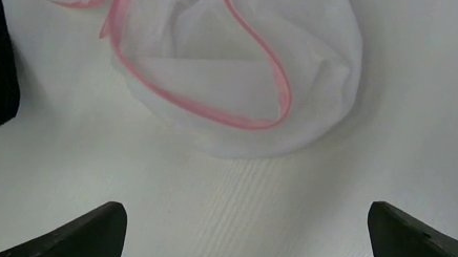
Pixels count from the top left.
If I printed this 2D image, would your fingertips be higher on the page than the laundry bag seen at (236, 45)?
no

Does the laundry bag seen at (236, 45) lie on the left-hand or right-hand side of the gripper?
left

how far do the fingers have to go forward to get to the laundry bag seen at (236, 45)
214 millimeters

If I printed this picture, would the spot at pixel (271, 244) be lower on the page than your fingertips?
yes

